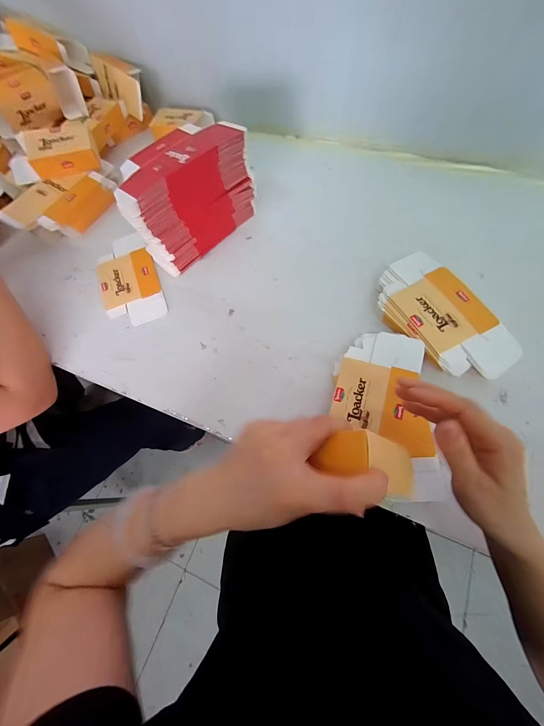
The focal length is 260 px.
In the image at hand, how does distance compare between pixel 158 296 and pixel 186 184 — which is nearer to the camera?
pixel 186 184

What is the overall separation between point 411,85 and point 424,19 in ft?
0.253

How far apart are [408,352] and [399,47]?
0.537m

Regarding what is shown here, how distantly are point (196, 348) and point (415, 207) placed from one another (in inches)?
19.68

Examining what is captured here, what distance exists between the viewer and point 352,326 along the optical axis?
437mm

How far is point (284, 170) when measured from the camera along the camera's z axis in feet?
1.957

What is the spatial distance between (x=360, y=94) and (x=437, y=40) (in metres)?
0.134

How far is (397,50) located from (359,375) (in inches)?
22.74

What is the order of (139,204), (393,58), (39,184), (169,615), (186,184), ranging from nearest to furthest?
(139,204)
(186,184)
(393,58)
(39,184)
(169,615)

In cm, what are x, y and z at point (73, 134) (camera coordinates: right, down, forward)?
(-40.3, -46.2, 53.6)

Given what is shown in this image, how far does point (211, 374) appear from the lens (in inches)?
17.33

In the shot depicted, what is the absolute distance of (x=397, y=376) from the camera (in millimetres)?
383

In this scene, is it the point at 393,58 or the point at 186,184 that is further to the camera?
the point at 393,58

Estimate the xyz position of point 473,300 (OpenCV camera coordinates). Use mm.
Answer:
(306, -95, 401)

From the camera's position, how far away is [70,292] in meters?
0.521

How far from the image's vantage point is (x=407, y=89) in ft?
1.629

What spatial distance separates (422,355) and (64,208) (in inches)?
28.84

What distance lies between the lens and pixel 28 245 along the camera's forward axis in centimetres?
56.4

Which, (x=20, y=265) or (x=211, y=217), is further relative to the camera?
(x=20, y=265)

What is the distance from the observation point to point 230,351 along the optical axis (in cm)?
45.1

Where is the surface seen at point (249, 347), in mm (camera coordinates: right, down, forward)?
(-39, -26, 449)

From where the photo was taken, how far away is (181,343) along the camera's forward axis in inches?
18.30

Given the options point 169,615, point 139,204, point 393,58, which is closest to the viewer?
point 139,204
